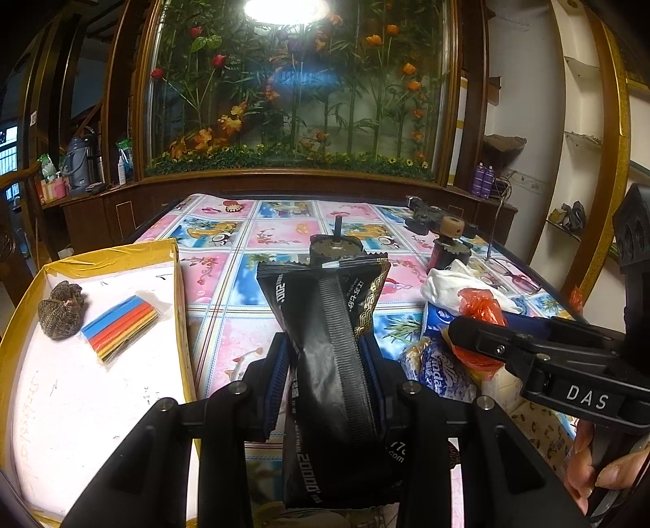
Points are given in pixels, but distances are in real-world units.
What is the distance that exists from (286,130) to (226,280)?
3.887 ft

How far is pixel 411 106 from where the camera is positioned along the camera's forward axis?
119.0 centimetres

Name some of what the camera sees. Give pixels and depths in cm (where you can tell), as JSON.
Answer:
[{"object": "yellow tray", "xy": [181, 309]}, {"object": "black foil pouch", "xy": [329, 358], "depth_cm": 8.7}]

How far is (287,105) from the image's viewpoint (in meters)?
1.105

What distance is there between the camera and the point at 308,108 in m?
1.141

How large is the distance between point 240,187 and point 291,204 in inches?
29.79

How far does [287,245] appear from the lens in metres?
0.408

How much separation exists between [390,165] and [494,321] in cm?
142.0

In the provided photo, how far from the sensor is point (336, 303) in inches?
4.07

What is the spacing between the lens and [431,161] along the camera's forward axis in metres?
1.350

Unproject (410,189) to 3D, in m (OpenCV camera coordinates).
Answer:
(0.503, -0.492, 1.347)

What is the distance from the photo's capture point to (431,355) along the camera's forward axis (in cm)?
18.4

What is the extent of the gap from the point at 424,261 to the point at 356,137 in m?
1.156

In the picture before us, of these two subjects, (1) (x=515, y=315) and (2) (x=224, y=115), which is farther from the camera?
(2) (x=224, y=115)

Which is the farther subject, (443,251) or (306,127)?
(306,127)

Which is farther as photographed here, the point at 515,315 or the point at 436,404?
the point at 515,315

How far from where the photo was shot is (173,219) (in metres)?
0.437

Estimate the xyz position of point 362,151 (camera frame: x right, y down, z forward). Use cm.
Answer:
(22.0, -70.8, 131.7)
